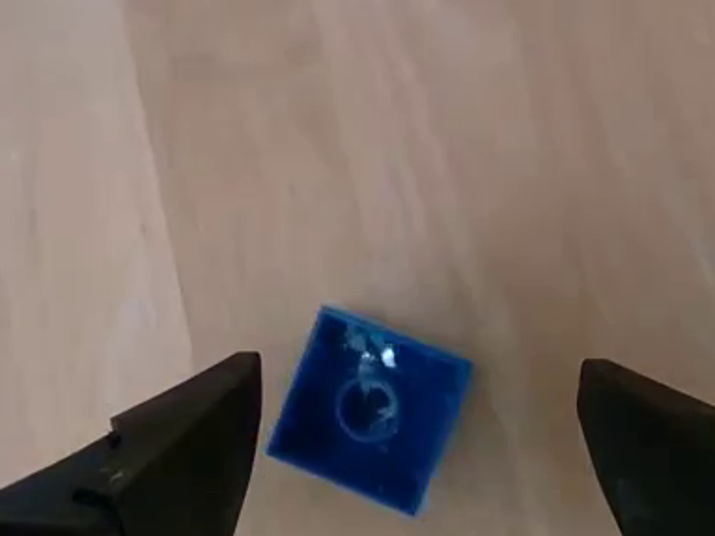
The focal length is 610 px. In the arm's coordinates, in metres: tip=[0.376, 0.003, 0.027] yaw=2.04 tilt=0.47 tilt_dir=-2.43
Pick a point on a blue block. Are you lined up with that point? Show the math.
Blue block: pixel (376, 394)
Going straight down, the gripper lands at: (433, 381)
Gap right in the picture ≈ -0.012 m
Gap up in the picture ≈ -0.003 m
Picture right, in the arm's axes = (cos(yaw), sin(yaw)) = (cos(2.04), sin(2.04)) = (-0.452, 0.892)
Picture up, in the arm's axes = (-sin(yaw), cos(yaw)) = (-0.892, -0.452)
Move = gap right × picture right + gap up × picture up = -0.012 × (-0.452, 0.892) + (-0.003) × (-0.892, -0.452) = (0.008, -0.009) m
New position = tip + move = (0.376, 0.003) + (0.008, -0.009) = (0.384, -0.006) m
Distance to move = √(0.008² + (-0.009)²) = 0.012 m
Lined up (within 0.02 m)? 0.012 < 0.02, so yes
